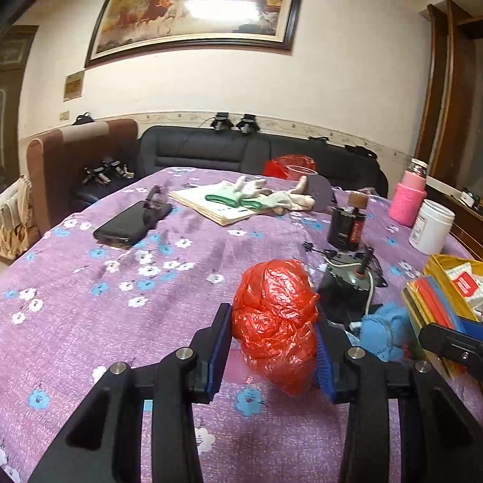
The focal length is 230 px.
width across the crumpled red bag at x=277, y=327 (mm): 38
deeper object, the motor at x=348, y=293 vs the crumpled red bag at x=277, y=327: motor
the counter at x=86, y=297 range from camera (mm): 181
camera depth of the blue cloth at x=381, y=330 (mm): 172
